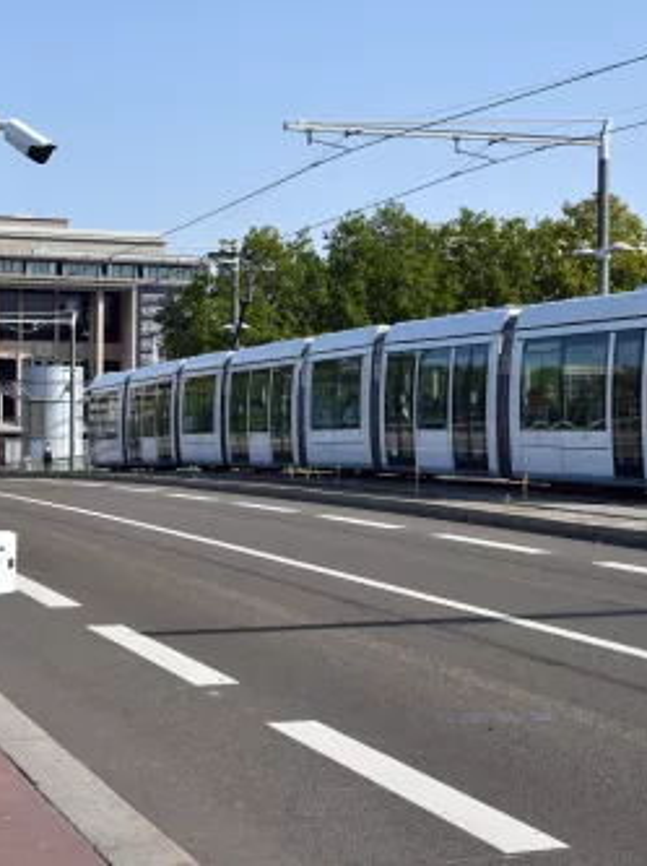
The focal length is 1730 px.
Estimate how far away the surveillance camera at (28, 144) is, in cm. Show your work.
Edge pixels: (0, 124), (50, 157)
True size ≈ 27.0 cm
Size in the image = √((50 − 0)² + (157 − 124)²) = 60 px
Distance = focal length × true size ÷ size in the image = 1730 × 27.0 ÷ 60 = 778.5 cm
